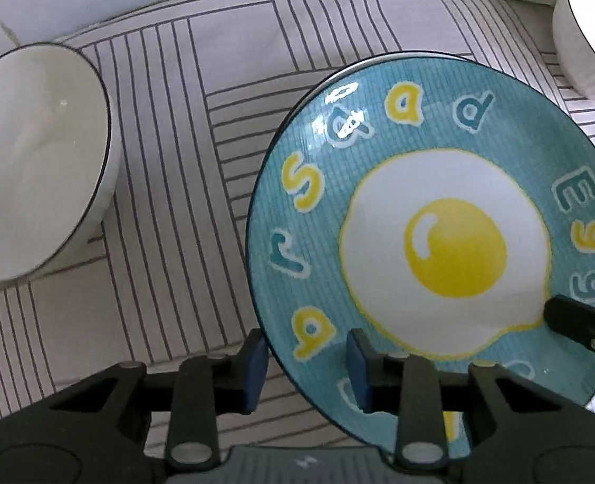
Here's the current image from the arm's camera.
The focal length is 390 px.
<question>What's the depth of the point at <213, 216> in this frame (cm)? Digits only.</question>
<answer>20.2</answer>
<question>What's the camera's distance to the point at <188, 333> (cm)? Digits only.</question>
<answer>19.1</answer>
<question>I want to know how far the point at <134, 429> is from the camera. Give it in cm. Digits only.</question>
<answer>7.5</answer>
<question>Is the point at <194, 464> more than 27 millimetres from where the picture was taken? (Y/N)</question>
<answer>Y</answer>
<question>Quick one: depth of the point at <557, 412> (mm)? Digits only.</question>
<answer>61</answer>
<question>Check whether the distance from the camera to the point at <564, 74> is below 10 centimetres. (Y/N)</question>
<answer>N</answer>
